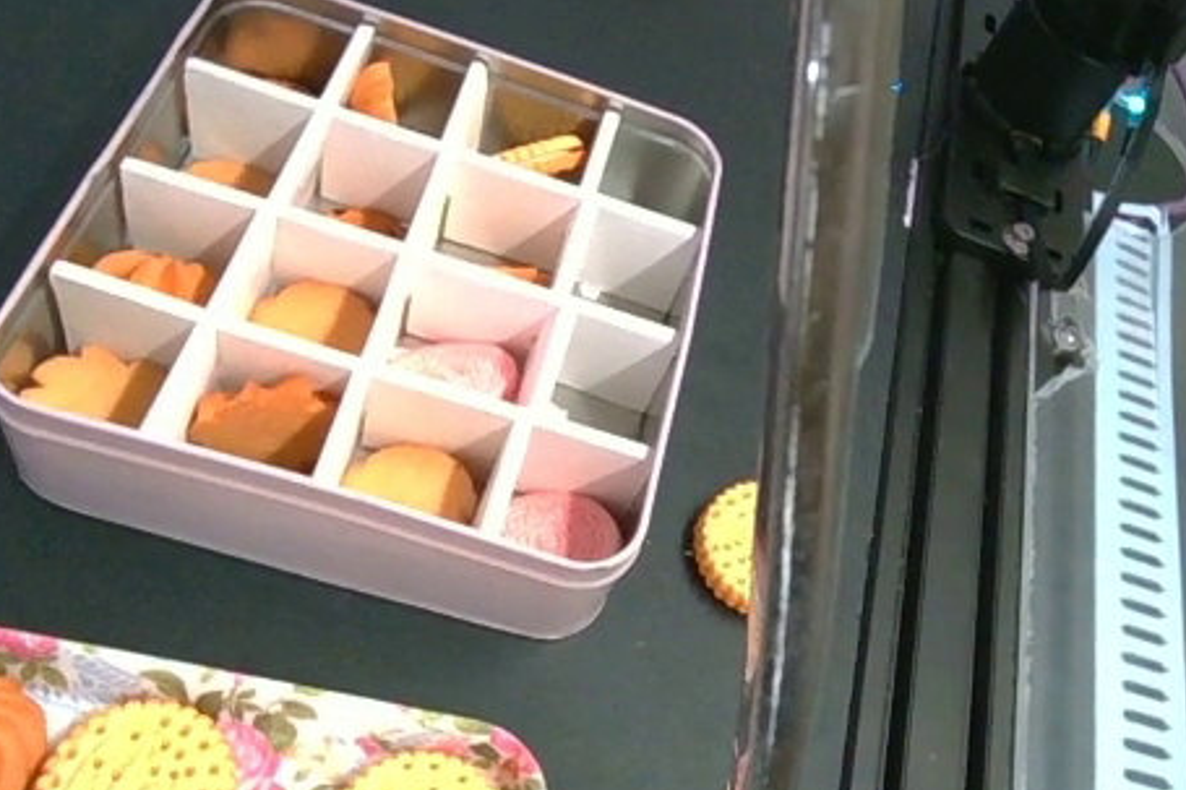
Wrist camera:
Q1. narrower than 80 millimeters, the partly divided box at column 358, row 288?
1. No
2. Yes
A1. 1

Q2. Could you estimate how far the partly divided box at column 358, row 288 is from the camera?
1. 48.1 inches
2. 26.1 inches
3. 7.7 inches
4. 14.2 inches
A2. 4

